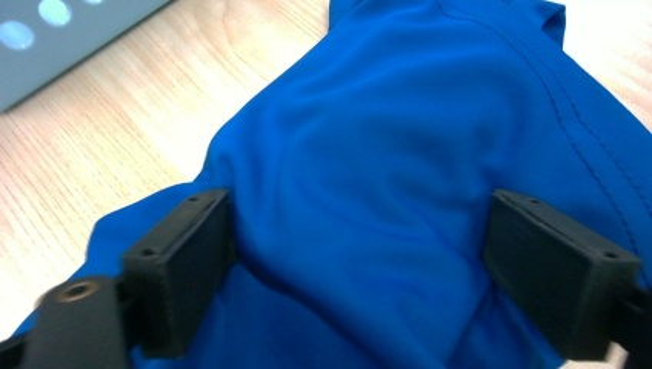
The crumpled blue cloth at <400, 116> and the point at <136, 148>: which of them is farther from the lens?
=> The point at <136, 148>.
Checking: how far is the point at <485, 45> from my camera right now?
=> 9.2 cm.
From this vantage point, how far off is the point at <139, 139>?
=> 12.5 cm.
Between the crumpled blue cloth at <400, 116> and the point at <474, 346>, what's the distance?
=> 5.6 cm.
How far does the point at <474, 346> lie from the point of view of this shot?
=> 7.4 cm.
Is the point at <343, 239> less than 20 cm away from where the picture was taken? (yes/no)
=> Yes.
